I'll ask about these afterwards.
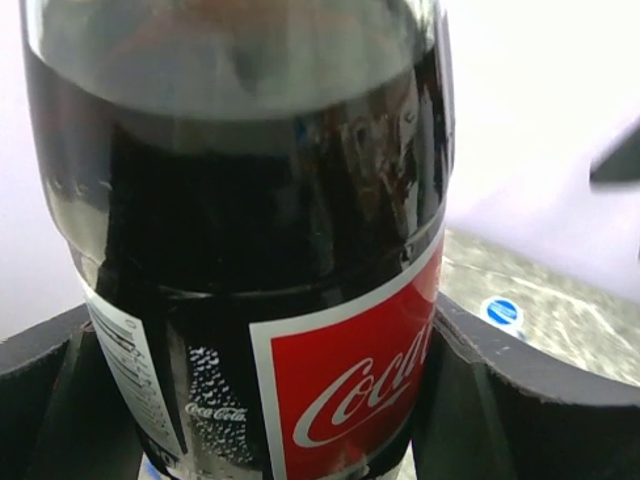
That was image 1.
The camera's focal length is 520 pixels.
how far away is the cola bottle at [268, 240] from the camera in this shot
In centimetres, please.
5.8

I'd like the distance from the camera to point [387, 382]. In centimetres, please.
8.0

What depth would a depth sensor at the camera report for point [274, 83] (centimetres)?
5.3

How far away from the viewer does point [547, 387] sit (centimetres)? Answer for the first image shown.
6.9

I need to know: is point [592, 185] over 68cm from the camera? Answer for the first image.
No.

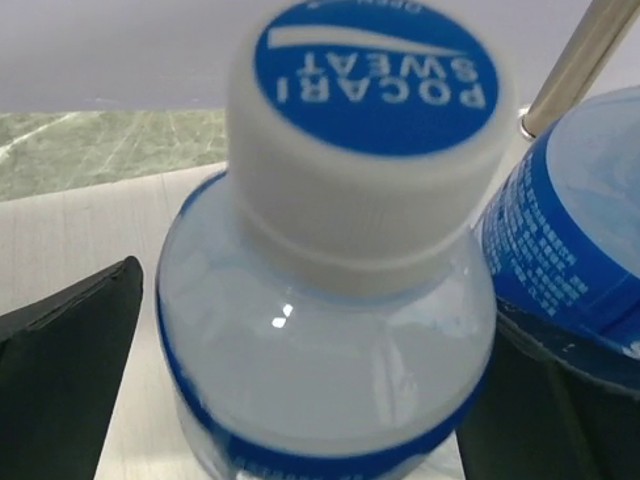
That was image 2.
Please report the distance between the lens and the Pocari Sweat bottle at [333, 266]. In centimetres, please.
6.7

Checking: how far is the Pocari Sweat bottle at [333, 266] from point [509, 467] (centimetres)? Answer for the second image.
5.7

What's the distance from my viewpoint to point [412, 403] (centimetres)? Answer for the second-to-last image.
10.0

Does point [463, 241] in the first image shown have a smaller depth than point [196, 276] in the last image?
No.

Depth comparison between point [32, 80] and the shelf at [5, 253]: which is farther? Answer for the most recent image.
point [32, 80]

